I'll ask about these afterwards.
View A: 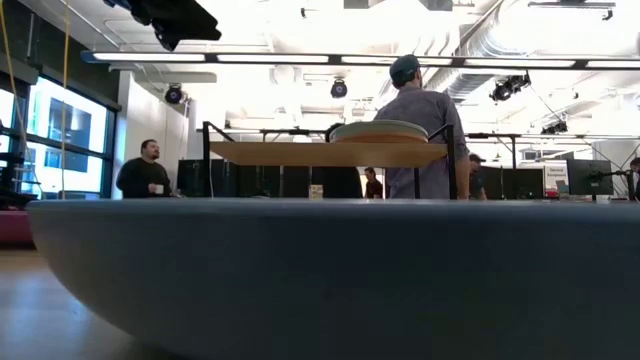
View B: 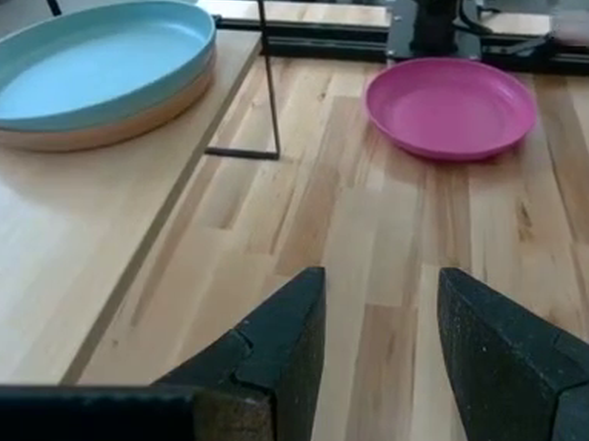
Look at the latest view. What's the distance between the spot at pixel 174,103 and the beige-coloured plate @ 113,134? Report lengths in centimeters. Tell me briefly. roughly 4.5 centimeters
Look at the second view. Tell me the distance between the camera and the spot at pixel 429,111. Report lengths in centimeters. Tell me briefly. 58.6 centimeters from the camera.
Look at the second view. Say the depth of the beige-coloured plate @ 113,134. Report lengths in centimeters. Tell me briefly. Approximately 33.5 centimeters.
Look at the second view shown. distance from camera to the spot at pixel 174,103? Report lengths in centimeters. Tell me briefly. Close to 34.6 centimeters.
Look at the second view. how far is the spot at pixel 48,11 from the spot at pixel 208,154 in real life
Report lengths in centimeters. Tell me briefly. Looks like 308.4 centimeters.
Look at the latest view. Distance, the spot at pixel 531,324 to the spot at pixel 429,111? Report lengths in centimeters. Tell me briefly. About 54.8 centimeters, straight-line.
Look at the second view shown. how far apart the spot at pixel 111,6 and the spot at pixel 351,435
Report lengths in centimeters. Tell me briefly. Just about 39.8 centimeters.
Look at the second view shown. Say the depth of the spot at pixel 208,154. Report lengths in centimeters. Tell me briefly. 57.0 centimeters or so.
